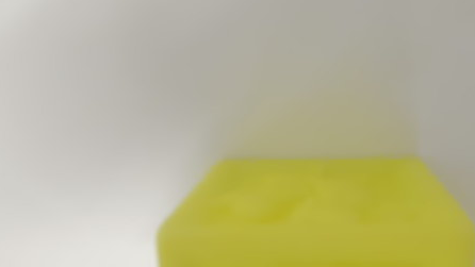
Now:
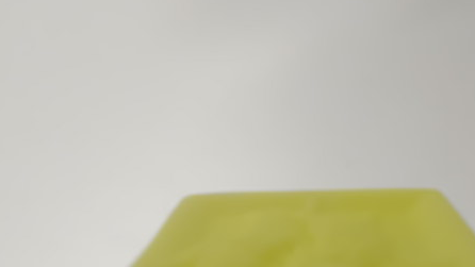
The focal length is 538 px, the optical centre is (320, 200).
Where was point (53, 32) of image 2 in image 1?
out of view
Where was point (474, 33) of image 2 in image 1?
out of view
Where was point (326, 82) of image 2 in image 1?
[329, 135]
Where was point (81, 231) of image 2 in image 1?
out of view
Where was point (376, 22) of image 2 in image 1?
[445, 1]
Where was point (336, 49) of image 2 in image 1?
[350, 63]
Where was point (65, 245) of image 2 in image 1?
out of view
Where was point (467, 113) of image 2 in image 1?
out of view
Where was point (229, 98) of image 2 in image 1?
[114, 170]
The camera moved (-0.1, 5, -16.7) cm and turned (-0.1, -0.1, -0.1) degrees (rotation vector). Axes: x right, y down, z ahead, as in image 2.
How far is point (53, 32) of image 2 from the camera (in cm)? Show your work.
Same point in image 1: out of view, so can't triangulate
Estimated depth ≈ 29.4 cm
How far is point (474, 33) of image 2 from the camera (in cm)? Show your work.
Same point in image 1: out of view, so can't triangulate
Estimated depth ≈ 29.6 cm
